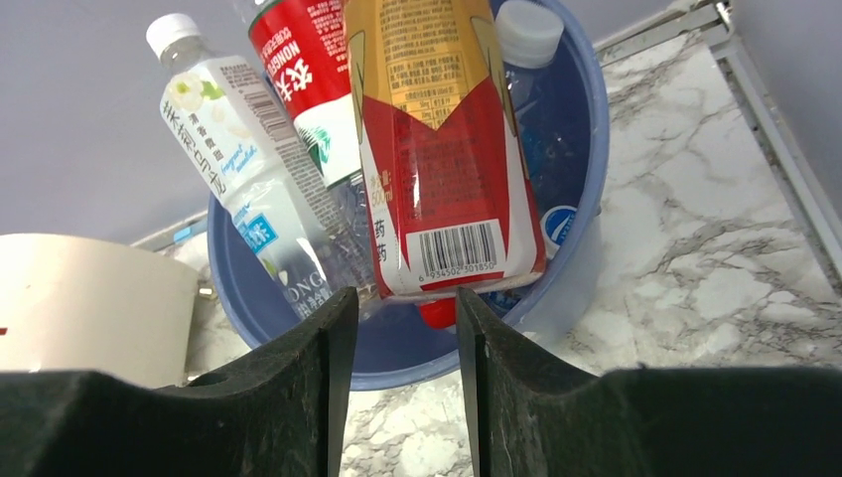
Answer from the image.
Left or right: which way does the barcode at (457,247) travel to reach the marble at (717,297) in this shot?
right
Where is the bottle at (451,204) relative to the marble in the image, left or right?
left
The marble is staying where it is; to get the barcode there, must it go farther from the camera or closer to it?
farther
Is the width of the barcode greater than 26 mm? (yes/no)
no
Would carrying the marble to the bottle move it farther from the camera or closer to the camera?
closer
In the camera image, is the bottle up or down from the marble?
up
